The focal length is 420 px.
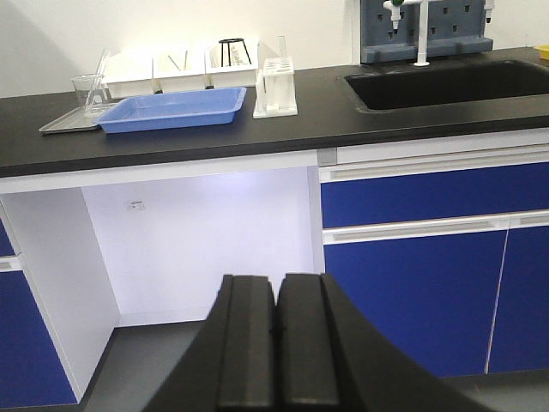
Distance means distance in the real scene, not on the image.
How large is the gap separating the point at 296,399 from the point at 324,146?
740mm

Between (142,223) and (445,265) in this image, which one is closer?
(445,265)

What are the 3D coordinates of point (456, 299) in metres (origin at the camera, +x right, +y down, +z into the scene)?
(0.417, 0.242, 0.966)

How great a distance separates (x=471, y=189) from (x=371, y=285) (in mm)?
297

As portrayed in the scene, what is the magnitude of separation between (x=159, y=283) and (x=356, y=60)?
0.993 metres

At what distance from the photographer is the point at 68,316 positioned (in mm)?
1114

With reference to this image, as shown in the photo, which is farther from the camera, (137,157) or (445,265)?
(445,265)

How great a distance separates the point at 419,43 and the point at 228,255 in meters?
0.876

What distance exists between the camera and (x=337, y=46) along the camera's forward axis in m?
1.429

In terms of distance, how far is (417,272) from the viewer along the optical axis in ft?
3.073

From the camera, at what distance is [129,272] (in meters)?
1.368

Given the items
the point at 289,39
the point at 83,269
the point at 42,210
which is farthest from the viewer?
the point at 289,39

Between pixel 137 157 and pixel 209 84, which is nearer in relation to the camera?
pixel 137 157

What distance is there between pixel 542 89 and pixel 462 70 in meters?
0.233

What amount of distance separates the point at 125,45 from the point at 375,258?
3.562 ft

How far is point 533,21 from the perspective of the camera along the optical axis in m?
1.408

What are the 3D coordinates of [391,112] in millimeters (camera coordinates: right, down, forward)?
(246, -166, 879)

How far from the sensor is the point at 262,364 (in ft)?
0.261

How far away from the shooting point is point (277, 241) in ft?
4.338

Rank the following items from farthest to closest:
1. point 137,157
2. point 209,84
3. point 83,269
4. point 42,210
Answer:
point 209,84 → point 83,269 → point 42,210 → point 137,157

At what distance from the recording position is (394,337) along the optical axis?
1024 mm

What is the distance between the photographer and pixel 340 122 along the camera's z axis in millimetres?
860

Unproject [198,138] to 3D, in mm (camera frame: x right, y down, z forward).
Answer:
(-151, -110, 854)
